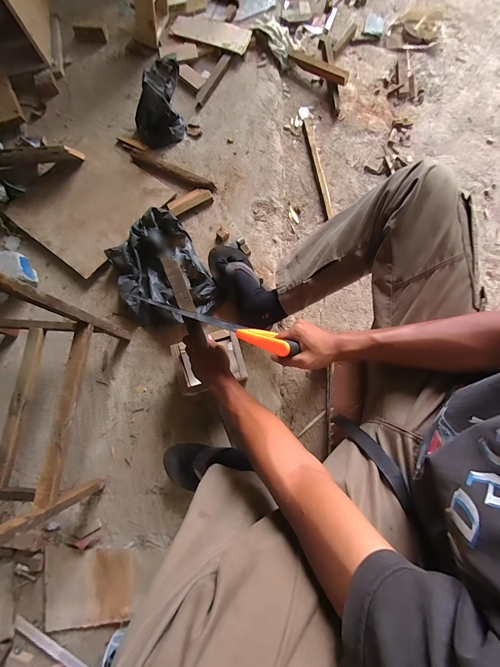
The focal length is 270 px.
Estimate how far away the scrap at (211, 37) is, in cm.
94.1
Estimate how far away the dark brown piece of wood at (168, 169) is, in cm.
85.0
